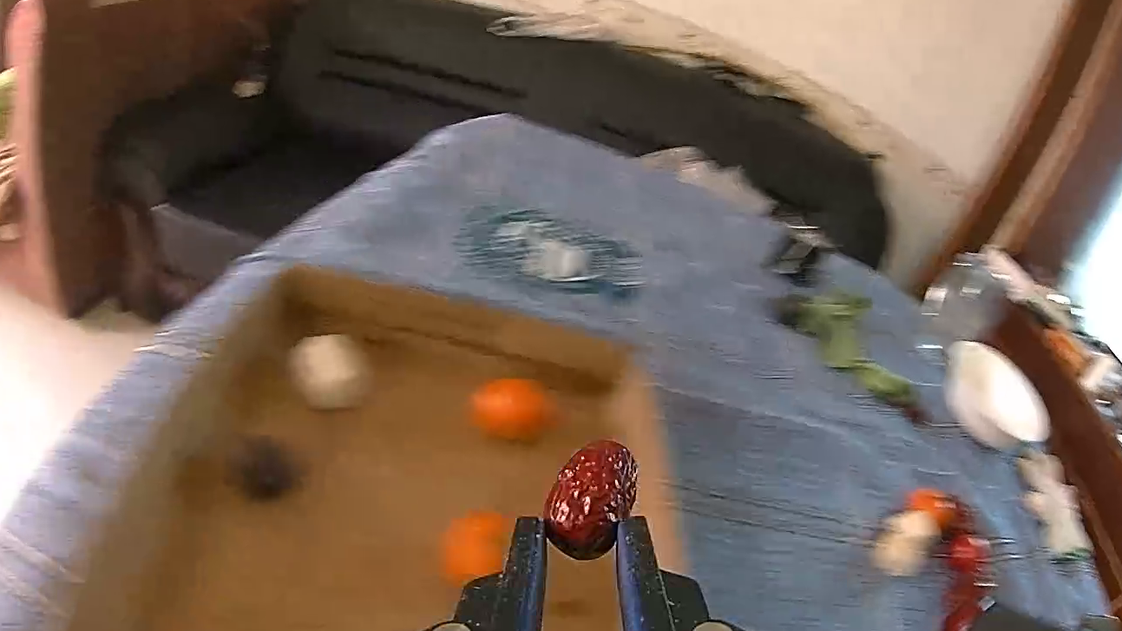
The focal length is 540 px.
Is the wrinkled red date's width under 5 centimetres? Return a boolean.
true
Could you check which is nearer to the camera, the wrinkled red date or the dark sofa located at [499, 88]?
wrinkled red date
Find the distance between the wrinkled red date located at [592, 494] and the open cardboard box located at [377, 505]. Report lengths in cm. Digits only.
13
